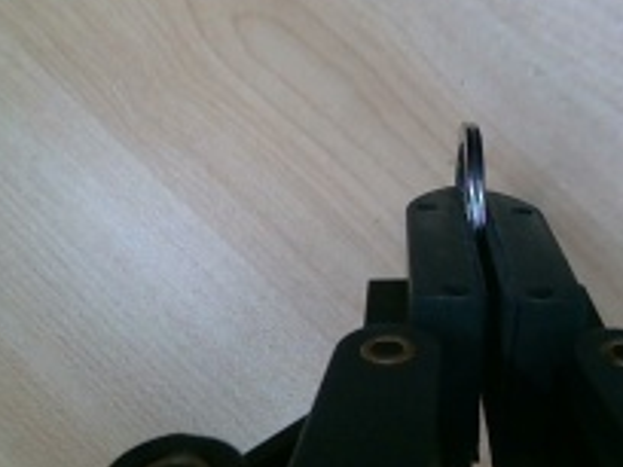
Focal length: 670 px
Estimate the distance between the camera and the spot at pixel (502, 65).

163 mm

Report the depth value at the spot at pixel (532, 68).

161 mm

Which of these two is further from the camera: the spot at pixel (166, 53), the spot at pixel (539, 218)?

the spot at pixel (166, 53)

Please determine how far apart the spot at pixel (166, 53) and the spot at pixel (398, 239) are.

81 mm

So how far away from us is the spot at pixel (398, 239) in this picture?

165 mm

